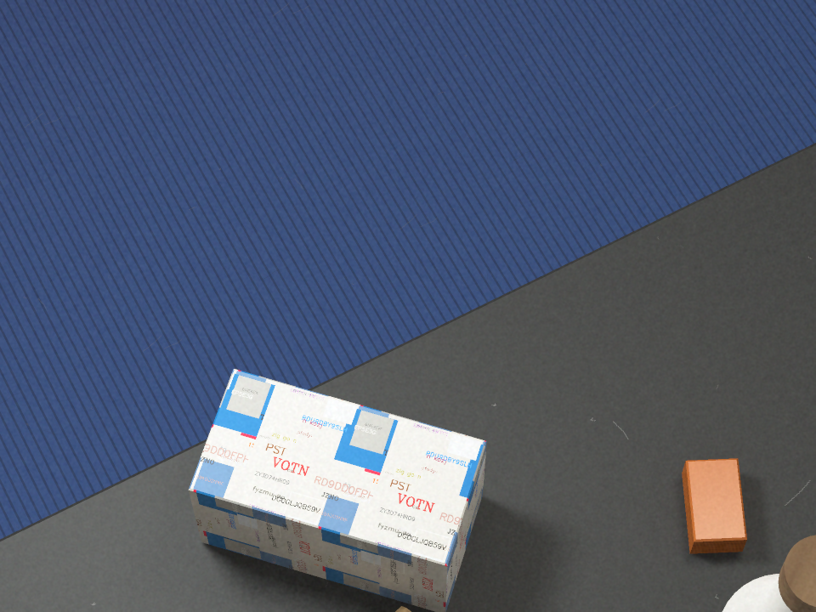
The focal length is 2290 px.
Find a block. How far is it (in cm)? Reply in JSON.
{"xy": [714, 506], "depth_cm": 112.7}
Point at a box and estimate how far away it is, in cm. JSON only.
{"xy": [338, 490], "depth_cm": 107.2}
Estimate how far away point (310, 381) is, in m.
2.027
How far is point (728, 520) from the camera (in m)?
1.124
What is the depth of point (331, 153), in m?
2.124
